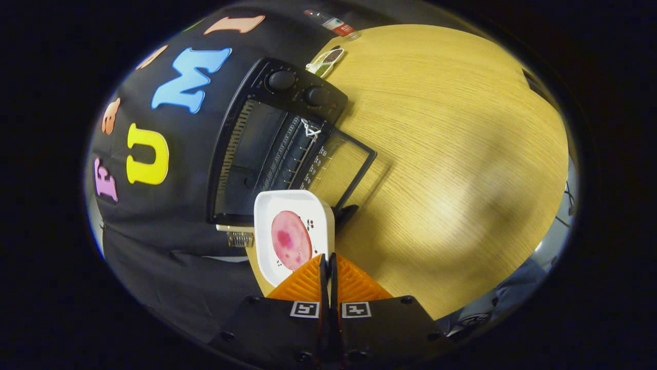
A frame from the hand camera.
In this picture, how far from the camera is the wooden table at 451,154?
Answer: 15.8 centimeters
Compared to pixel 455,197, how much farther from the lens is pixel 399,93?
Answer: 6.0 centimeters
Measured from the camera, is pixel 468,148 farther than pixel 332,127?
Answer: no
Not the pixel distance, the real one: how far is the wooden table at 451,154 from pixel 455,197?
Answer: 5.9 centimeters
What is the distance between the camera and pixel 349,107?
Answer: 27.1 centimeters
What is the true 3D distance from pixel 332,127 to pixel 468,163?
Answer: 21.8 centimeters
